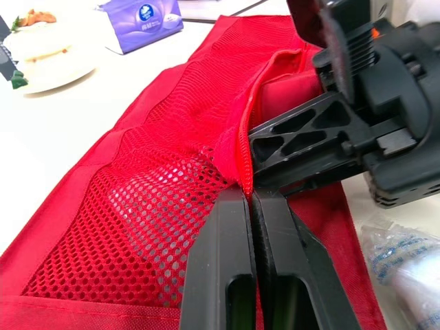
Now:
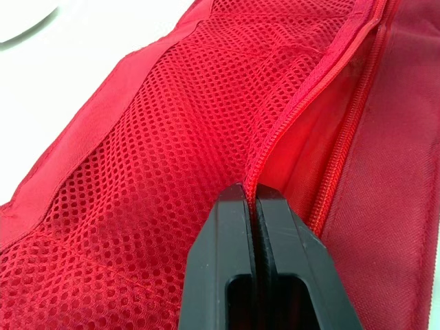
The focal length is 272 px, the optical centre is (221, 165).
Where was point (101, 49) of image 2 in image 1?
[117, 110]
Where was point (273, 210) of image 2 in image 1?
on the gripper
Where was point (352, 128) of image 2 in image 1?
hidden
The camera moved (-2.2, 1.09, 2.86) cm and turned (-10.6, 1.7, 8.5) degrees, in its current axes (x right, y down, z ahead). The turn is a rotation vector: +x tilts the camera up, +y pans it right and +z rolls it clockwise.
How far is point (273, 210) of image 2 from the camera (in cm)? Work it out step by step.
Match in image 1: it moves with the camera, so can't triangulate
Depth ≈ 7.1 cm
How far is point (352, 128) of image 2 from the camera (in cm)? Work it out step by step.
Match in image 1: hidden, so can't triangulate
Depth ≈ 11.1 cm
